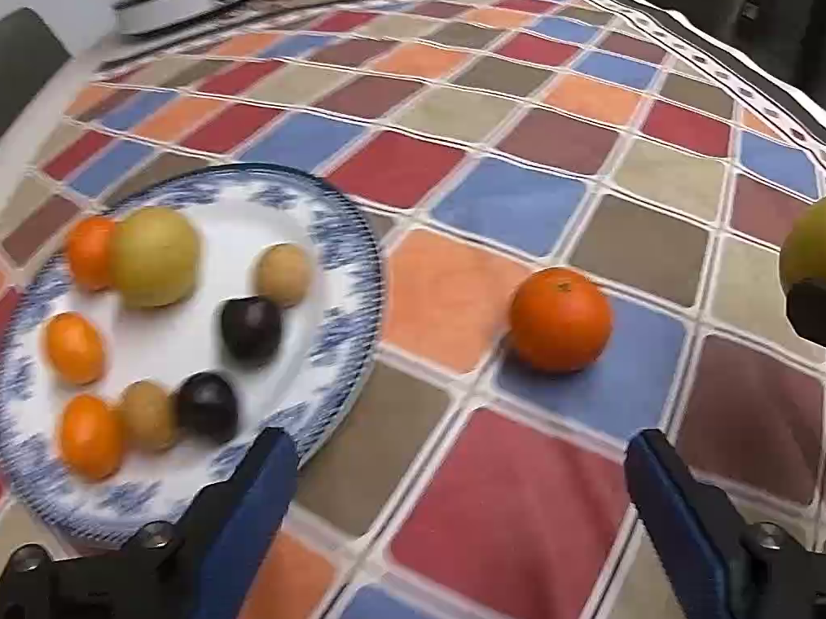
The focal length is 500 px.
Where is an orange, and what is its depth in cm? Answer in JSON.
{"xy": [559, 317], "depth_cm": 17.7}
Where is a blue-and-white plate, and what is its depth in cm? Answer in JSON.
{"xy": [243, 210], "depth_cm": 25.3}
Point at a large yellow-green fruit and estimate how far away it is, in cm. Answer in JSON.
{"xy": [156, 243], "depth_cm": 19.1}
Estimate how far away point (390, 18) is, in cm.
48.5
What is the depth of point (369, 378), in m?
0.19
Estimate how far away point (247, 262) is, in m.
0.23
